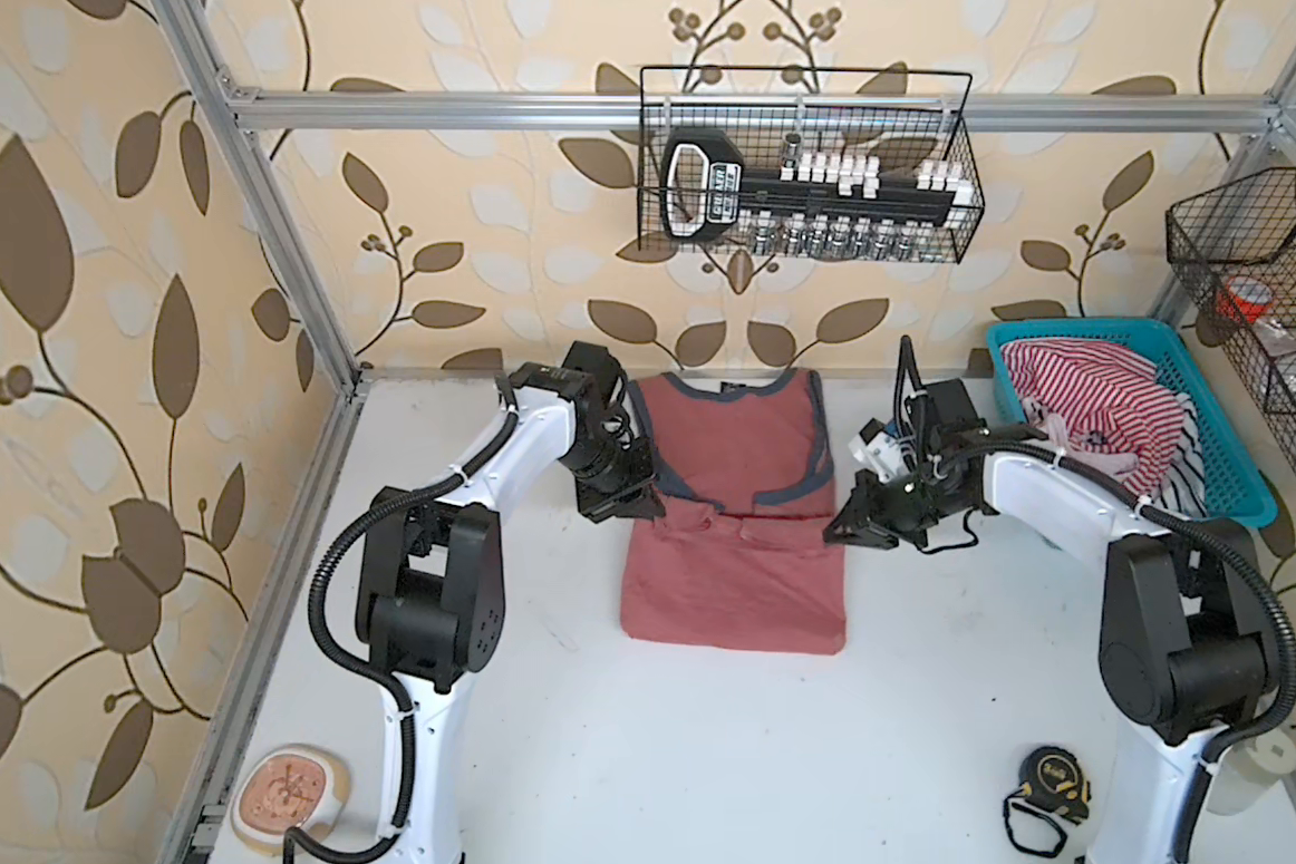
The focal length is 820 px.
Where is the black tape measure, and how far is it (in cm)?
(1052, 778), 83.1 cm
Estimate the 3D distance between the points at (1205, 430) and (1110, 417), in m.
0.119
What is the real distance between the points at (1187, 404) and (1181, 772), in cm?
64.4
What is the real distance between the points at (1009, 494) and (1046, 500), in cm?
4.8
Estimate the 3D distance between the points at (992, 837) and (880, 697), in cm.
17.3
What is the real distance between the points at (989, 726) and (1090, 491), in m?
0.397
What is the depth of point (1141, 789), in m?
0.579
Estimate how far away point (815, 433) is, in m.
1.155
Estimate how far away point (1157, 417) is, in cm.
105.0
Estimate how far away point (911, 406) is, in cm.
84.1
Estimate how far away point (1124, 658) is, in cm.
55.5
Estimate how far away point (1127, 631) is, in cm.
54.7
